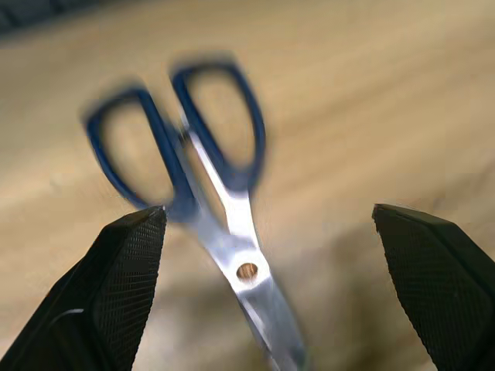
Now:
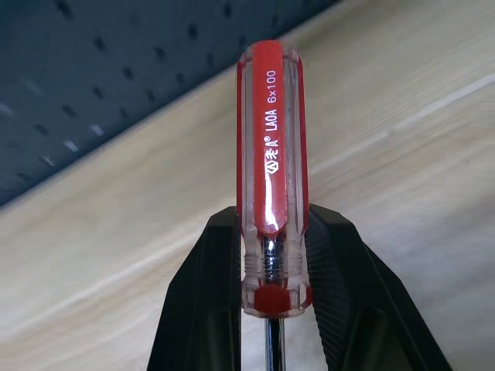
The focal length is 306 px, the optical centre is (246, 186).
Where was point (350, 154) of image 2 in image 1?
[7, 205]
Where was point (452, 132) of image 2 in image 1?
[107, 191]
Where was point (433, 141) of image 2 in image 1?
[88, 199]
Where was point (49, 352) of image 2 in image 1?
out of view
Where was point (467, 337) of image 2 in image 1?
out of view
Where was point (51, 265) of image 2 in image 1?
out of view
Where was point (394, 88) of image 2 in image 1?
[74, 135]
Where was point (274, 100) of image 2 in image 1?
out of view
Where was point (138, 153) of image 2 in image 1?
out of view
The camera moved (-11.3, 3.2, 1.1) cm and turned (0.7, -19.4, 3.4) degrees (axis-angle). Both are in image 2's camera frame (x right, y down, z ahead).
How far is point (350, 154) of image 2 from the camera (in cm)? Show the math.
In image 1: (7, 205)
Lens distortion: too large to triangulate
Depth ≈ 15.8 cm
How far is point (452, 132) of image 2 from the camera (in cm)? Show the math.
In image 1: (107, 191)
Lens distortion: small
Without the rotation = (107, 191) rotated by (-0.7, 19.4, -3.4) degrees = (220, 199)
Disparity in x = 220 − 452 = -232 px
Pixels from centre = 220 − 246 = -26 px
Depth = (focal length × move right − pixels from centre × move ahead) ÷ disparity = (306 × (-11.3) − (-26) × 1.1) ÷ (-232) = (-3457.8 − (-28.6)) ÷ (-232) = -3429.2 ÷ (-232) = 14.8 cm
